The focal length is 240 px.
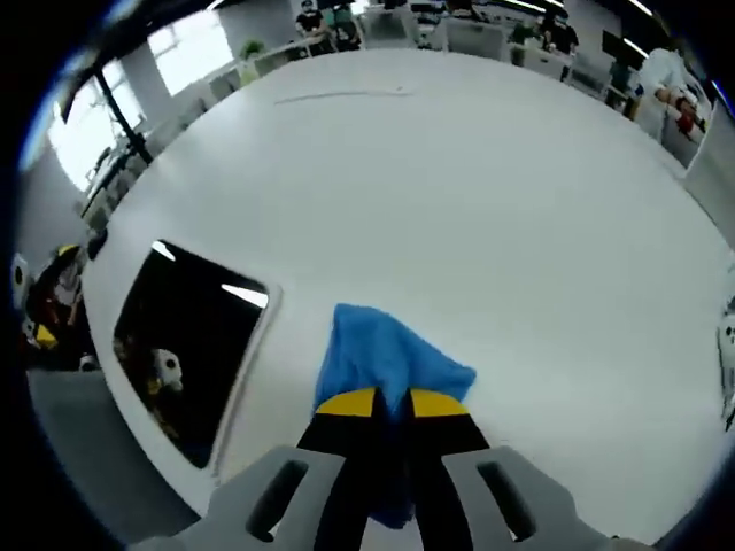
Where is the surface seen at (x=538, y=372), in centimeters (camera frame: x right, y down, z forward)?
(9.6, 5.6, 11.8)

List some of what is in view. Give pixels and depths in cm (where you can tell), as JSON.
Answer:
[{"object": "table", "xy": [459, 172], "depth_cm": 20.1}, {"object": "cleaning cloth", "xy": [385, 357], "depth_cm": 11.0}, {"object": "mirror", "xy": [185, 344]}]

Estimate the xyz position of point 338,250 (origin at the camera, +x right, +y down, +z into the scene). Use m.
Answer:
(-0.030, -0.022, 0.170)

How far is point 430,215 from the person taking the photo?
17.9 centimetres

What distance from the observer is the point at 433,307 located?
145 mm

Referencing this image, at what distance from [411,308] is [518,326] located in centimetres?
7.0

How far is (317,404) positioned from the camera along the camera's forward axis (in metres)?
0.12

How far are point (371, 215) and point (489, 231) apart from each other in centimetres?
9.2

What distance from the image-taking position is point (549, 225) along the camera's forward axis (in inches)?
6.58

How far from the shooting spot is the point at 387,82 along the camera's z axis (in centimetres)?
35.8

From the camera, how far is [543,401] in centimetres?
11.0

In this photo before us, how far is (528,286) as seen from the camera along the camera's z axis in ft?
0.48

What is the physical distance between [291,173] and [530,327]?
0.827 ft

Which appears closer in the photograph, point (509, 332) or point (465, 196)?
point (509, 332)

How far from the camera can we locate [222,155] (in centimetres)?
28.2

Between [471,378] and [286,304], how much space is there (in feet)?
0.40

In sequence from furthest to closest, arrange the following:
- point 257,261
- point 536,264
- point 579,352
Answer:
point 257,261 > point 536,264 > point 579,352

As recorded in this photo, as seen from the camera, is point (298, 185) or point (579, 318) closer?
point (579, 318)
